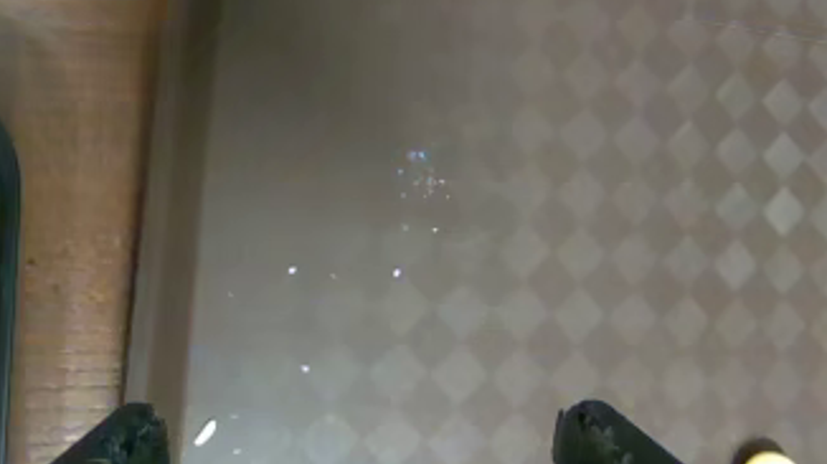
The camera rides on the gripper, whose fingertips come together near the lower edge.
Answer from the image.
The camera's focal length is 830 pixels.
[request] How far into the scene is the brown tray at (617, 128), counting from the camera?
[reply] about 9.8 inches
[request] How far to the side of the end effector does the brown tray lie?
[reply] 3.1 inches to the right
